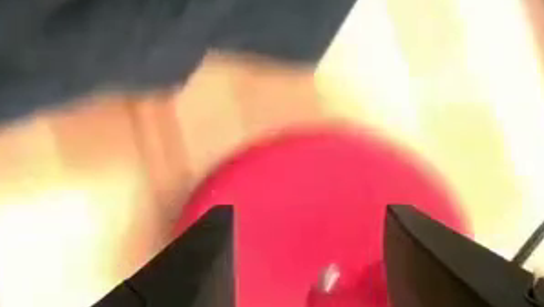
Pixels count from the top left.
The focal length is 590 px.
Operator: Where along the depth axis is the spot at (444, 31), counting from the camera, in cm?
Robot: Roughly 32.1 cm from the viewpoint.
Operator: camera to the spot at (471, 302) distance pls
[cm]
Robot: It's roughly 7.4 cm from the lens.
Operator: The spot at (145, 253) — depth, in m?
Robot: About 0.286 m from the camera.
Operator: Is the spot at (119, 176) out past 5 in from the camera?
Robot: Yes.
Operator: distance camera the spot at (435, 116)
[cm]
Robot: It's 31.6 cm away.
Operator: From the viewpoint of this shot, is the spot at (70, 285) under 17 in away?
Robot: Yes.
